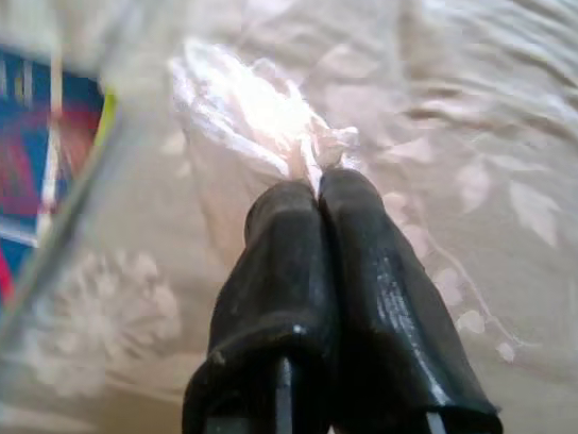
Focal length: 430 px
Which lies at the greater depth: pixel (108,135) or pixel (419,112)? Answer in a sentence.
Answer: Comparing pixel (108,135) with pixel (419,112), the object at greater depth is pixel (419,112).
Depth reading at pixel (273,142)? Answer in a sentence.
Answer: Seen from the camera, pixel (273,142) lies at a depth of 5 inches.
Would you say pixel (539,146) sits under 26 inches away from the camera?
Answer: Yep
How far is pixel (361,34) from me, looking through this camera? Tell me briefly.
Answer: The photo places pixel (361,34) at a depth of 10 inches.
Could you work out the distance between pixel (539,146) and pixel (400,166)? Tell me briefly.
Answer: The distance of pixel (539,146) from pixel (400,166) is about 4 inches.
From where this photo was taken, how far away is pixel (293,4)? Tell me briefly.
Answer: Pixel (293,4) lies at roughly 10 inches from the camera.
